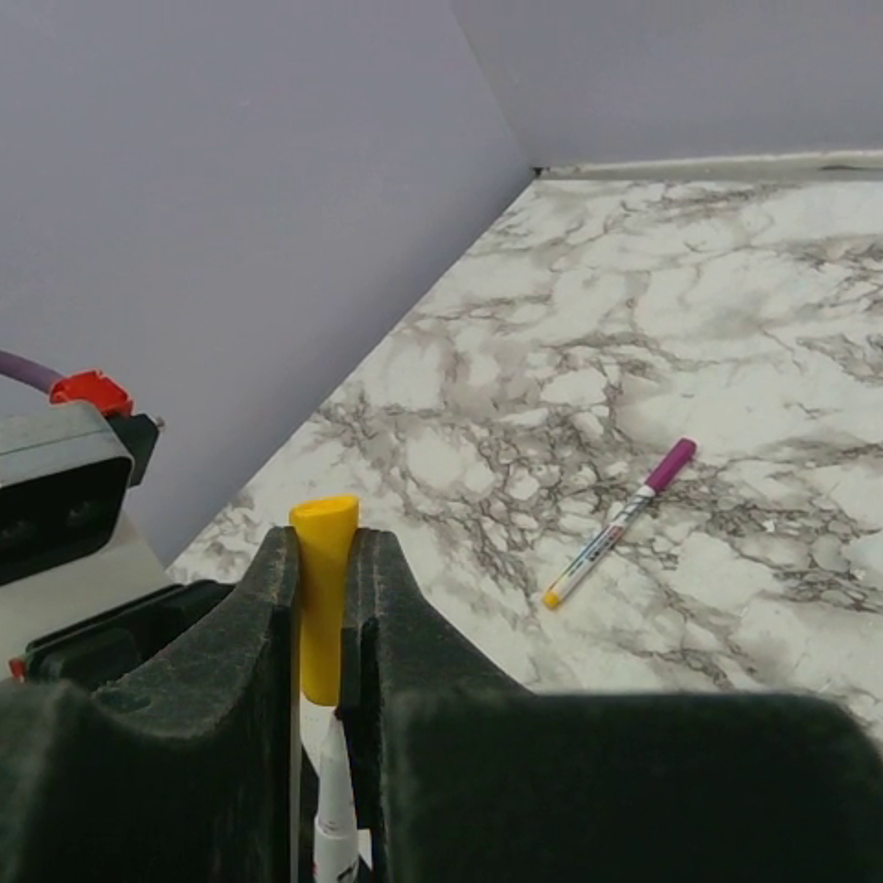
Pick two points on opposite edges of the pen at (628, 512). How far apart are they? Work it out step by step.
Real size ≈ 14.1 cm
Opposite edges: (546, 605), (691, 442)
Apparent size = √((691 - 546)² + (605 - 442)²) = 218 px
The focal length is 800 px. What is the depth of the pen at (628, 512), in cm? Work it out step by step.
Depth = focal length · real size / apparent size = 800 · 14.1 / 218 = 51.7 cm
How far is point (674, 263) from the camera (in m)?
0.654
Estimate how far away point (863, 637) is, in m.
0.386
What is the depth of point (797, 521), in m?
0.445
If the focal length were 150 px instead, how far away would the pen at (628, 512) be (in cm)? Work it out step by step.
Depth = focal length · real size / apparent size = 150 · 14.1 / 218 = 9.7 cm
